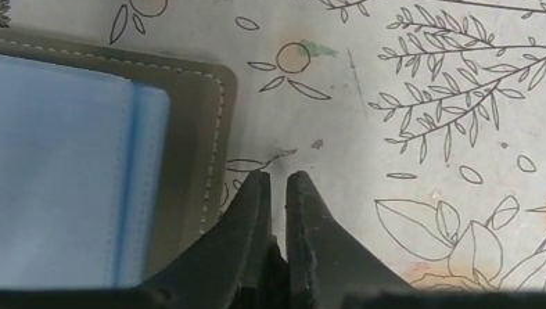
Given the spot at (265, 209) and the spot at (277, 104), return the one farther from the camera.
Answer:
The spot at (277, 104).
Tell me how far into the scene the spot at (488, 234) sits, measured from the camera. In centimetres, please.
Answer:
16.5 cm.
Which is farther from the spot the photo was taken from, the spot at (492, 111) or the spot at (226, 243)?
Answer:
The spot at (492, 111).
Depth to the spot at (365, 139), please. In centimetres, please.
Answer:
15.7 cm.
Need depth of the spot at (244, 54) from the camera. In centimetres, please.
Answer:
15.1 cm.
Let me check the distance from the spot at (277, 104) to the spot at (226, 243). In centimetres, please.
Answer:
6.3 cm.
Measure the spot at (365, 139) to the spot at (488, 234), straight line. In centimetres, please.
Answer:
4.4 cm.
